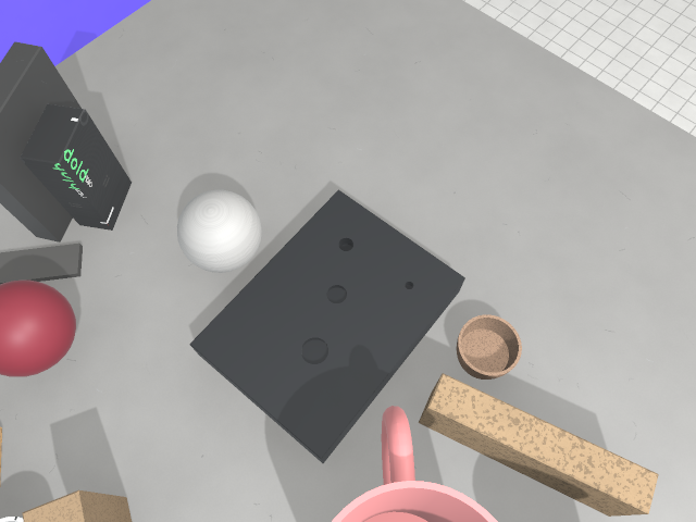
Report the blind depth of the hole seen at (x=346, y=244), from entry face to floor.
About 0.008 m.
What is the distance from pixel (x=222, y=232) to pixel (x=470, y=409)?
About 0.163 m.
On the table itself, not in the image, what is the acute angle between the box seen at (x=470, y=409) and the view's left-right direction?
About 26 degrees.
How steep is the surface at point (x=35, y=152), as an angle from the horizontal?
About 1 degree.
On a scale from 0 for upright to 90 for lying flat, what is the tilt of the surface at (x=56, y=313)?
About 27 degrees.
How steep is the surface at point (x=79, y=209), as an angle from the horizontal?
About 90 degrees.
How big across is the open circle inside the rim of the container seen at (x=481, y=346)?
About 0.032 m.
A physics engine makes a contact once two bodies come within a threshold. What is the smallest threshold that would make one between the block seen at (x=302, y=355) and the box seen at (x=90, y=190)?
About 0.103 m.
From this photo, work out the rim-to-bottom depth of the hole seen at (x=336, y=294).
About 0.004 m.
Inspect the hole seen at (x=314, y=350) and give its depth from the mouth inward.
About 0.004 m.
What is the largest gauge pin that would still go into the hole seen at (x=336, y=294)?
About 0.012 m.
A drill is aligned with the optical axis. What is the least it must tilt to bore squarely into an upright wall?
About 65 degrees.
